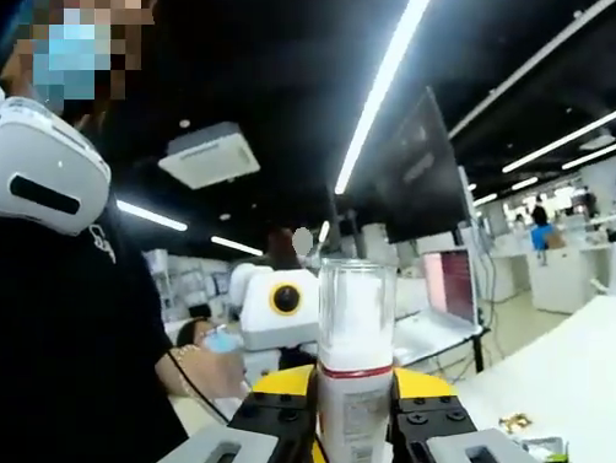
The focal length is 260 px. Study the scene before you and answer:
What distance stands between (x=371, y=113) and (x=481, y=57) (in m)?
1.373

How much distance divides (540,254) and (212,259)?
633.1cm

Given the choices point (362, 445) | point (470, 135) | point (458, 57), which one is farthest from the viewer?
point (470, 135)

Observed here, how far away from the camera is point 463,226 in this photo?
0.494 meters

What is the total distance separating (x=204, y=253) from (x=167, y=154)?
13.227ft

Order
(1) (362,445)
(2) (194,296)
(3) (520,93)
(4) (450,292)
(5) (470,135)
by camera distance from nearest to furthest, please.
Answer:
(1) (362,445), (4) (450,292), (3) (520,93), (5) (470,135), (2) (194,296)

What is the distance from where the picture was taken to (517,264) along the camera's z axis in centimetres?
283.0

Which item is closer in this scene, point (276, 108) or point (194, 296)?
point (276, 108)

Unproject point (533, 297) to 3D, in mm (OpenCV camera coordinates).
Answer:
(2585, 742, 2082)

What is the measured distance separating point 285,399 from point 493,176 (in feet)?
19.987

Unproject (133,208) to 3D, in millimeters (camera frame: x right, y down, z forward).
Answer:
(-2702, -398, 3297)

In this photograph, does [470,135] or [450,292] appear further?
[470,135]

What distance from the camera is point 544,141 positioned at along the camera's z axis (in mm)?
3235

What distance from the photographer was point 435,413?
60 millimetres

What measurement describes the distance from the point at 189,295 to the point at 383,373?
5874mm

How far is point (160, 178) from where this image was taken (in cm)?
309.4

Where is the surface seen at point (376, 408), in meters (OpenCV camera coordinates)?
(0.025, 0.071, 0.084)

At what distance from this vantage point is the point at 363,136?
2.789 meters

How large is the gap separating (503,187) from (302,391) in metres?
6.153

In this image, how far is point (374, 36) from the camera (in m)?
1.625

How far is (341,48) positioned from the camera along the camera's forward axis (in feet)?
5.762

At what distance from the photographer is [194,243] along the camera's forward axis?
589.5cm

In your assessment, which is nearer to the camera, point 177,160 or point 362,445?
point 362,445
